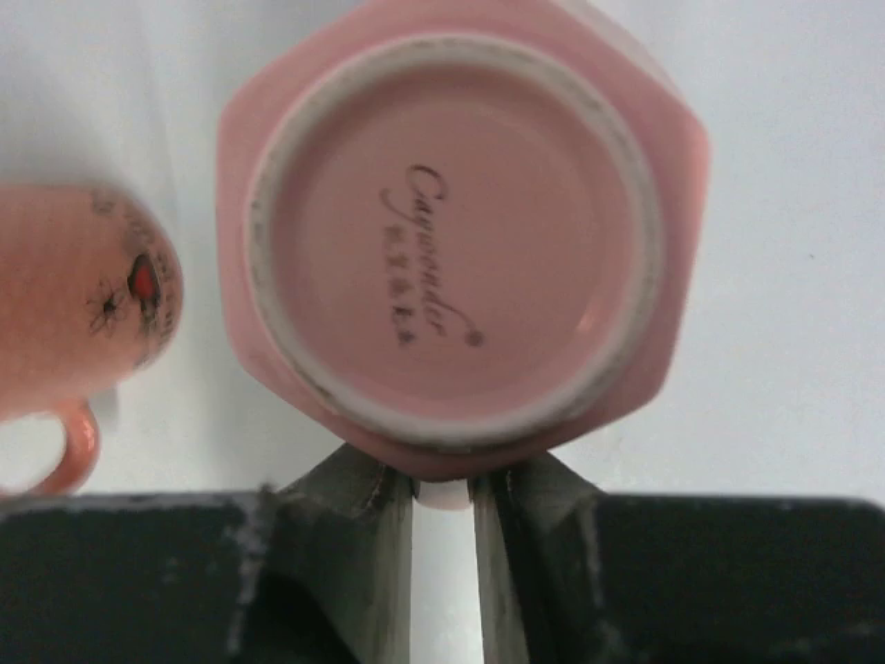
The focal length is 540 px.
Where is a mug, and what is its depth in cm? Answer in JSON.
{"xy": [90, 273], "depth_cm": 15.0}
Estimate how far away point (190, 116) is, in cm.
17.4
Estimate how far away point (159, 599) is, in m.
0.03
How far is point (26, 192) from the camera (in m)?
0.15
